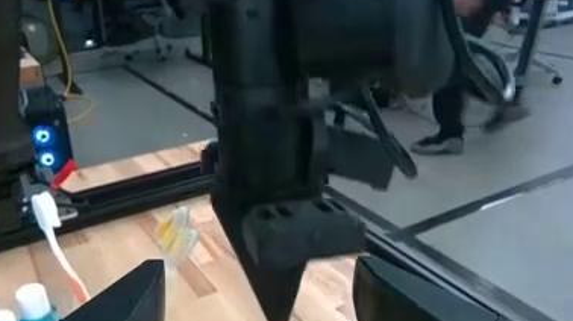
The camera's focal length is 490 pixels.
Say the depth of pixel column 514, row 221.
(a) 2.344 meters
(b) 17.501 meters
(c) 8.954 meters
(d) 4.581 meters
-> (a)
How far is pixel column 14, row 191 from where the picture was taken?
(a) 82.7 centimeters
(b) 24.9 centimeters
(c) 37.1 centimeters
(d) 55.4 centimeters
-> (d)
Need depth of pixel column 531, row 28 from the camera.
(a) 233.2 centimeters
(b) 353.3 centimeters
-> (b)
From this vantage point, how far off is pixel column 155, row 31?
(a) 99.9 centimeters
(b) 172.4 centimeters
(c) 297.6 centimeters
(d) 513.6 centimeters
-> (d)
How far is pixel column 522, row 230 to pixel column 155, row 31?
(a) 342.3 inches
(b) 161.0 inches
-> (b)
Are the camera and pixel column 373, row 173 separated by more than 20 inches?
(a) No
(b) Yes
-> (a)
